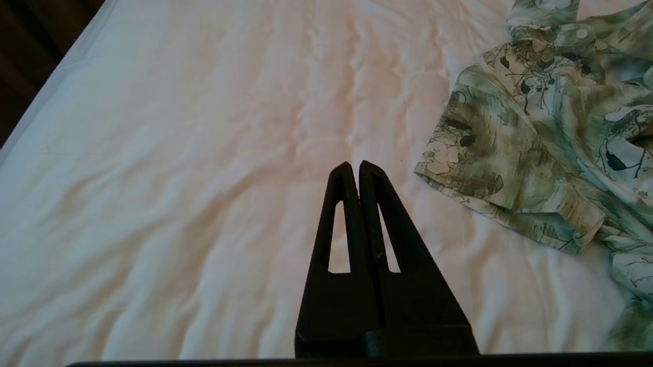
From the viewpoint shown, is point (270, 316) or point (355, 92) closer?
point (270, 316)

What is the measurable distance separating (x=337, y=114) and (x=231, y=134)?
0.425 feet

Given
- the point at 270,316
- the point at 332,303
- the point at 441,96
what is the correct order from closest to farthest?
the point at 332,303, the point at 270,316, the point at 441,96

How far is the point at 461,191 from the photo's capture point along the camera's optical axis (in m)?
0.342

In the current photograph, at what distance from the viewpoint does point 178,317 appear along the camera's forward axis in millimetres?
266

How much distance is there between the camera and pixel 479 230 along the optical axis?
32.4cm

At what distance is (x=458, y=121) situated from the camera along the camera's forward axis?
0.393m

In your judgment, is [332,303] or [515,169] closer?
[332,303]

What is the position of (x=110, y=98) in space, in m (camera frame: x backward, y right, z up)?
(-0.392, -0.261, 0.107)

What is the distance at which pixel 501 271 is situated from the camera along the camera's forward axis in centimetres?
30.3

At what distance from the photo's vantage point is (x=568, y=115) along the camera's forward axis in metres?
0.369

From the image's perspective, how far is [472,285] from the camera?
29.4cm

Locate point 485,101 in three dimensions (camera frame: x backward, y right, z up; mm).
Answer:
(-408, 195, 107)

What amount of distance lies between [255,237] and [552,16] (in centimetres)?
51.4

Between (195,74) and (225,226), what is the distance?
22.9 cm

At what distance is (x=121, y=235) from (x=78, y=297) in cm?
5.9

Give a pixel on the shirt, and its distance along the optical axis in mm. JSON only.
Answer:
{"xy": [535, 133], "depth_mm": 376}

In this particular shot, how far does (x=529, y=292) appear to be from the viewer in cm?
29.4
